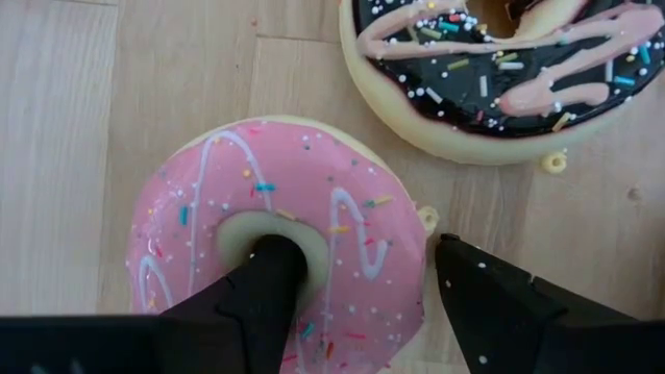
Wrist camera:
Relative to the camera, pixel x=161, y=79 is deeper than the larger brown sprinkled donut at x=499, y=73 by 2.9 cm.
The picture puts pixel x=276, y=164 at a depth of 7.6 cm.
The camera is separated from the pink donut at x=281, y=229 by 7.9 cm.
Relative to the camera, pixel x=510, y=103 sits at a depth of 7.4 cm.
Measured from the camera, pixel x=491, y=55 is 7.3 cm away.
